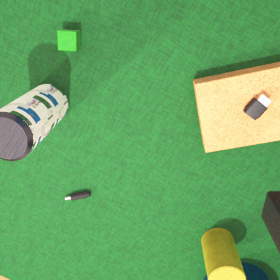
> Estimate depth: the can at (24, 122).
Roughly 29.8 cm from the viewpoint.
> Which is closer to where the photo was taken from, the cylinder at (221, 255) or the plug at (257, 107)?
The plug, by the look of it.
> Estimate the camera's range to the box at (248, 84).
Somewhere near 37.1 cm.
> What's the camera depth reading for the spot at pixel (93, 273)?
I'd estimate 54.2 cm.
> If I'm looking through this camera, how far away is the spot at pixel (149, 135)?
Its depth is about 43.6 cm.
